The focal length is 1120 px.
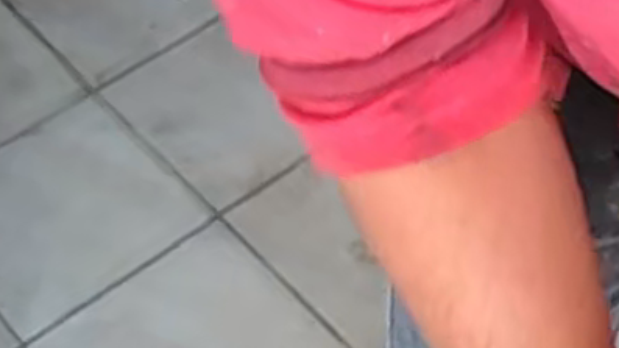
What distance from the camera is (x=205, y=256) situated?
144.3 centimetres

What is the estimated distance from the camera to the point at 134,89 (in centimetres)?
161.9

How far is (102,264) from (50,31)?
47.9 cm

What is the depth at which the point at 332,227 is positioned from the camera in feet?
4.780

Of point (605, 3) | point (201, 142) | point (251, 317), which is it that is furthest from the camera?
point (201, 142)

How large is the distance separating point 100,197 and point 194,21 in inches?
13.32

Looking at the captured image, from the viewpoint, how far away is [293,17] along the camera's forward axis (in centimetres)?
39.3

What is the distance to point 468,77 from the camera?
1.358 ft

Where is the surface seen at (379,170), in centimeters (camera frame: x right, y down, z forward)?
(2.6, -0.1, 41.6)

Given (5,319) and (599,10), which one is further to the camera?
(5,319)

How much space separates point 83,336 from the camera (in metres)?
1.372

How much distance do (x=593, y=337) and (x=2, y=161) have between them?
126.6 cm

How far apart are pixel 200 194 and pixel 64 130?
233 millimetres

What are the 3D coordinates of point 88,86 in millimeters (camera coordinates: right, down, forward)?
(-326, -129, 1655)

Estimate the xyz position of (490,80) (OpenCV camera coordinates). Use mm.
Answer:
(68, -35, 420)

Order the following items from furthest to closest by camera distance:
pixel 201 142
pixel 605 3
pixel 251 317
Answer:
1. pixel 201 142
2. pixel 251 317
3. pixel 605 3

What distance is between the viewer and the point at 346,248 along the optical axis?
1.435 metres

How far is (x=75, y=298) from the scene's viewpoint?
1.408m

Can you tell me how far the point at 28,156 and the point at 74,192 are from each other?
112 mm

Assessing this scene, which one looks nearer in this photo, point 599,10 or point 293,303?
point 599,10

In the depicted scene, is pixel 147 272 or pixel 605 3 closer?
pixel 605 3

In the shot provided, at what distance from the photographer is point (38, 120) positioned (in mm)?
1631

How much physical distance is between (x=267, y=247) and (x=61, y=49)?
0.513 m
